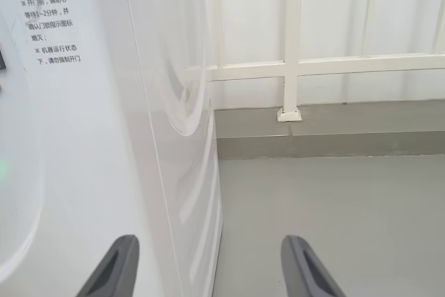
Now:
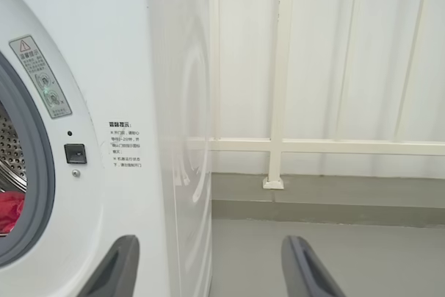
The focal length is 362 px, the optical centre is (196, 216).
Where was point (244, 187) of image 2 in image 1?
[255, 122]
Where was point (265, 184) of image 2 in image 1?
[280, 116]
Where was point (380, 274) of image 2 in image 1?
[419, 211]
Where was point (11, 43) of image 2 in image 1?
out of view
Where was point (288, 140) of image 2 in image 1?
[304, 62]
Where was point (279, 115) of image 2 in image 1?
[293, 30]
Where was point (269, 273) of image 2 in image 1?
[289, 217]
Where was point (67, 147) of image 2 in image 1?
out of view
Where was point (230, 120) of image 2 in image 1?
[236, 44]
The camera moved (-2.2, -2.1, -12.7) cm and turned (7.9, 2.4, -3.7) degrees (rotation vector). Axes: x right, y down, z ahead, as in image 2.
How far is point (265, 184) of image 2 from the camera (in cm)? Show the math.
Same point in image 1: (280, 116)
Lens distortion: small
Corrected for the turn = (280, 116) rotated by (-7.9, -2.4, 3.7) degrees = (267, 174)
Disparity in y = 174 - 184 = -10 px
Pixels from centre = 174 - 216 = -42 px
Depth = (focal length × move down - pixels from centre × move ahead) / disparity = (362 × (-2.1) - (-42) × (-12.7)) / (-10) = (-760.2 - 533.4) / (-10) = -1293.6 / (-10) = 129.4 cm
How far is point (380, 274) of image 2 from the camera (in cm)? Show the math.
Same point in image 1: (419, 211)
Lens distortion: small
Corrected for the turn = (419, 211) rotated by (-7.9, -2.4, 3.7) degrees = (399, 274)
Disparity in x = 399 - 380 = 19 px
Pixels from centre = 399 - 196 = 203 px
Depth = (focal length × move right - pixels from centre × move ahead) / disparity = (362 × (-2.2) - 203 × (-12.7)) / 19 = (-796.4 - (-2578.1)) / 19 = 1781.7 / 19 = 93.8 cm
